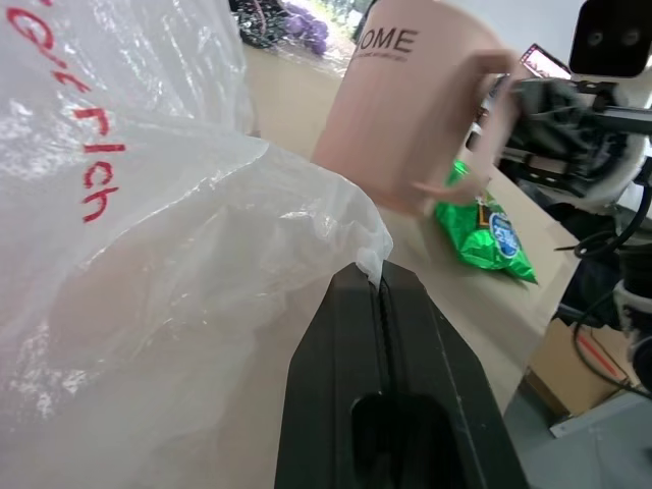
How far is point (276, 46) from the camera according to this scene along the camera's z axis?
1.832 feet

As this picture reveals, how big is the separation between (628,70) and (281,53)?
0.446 m

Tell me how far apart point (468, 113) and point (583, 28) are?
0.090 m

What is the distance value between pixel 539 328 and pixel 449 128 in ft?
0.933

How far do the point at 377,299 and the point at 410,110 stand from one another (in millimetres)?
144

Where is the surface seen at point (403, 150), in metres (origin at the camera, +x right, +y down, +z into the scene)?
(0.037, -0.047, 0.198)

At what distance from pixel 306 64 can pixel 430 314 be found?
1.915 ft

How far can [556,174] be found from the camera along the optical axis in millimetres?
216

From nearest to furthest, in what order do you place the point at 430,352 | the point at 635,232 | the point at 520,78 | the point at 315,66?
the point at 430,352, the point at 520,78, the point at 635,232, the point at 315,66

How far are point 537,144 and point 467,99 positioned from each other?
42 millimetres

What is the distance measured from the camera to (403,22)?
0.668 ft

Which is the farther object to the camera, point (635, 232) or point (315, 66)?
point (315, 66)

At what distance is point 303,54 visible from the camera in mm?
601

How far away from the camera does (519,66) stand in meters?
0.179

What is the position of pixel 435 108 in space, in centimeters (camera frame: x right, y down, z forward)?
(5.2, -6.7, 19.6)

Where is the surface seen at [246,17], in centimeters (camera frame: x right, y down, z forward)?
(-10.4, -29.3, 51.8)

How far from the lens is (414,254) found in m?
0.382

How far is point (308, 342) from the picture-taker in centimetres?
6.8

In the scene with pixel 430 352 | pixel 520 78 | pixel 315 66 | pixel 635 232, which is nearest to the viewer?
pixel 430 352

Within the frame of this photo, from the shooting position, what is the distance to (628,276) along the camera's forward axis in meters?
0.313

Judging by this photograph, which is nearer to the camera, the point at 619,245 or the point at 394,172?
the point at 394,172

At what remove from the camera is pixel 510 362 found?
34.0 cm

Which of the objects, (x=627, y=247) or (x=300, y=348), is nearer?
(x=300, y=348)
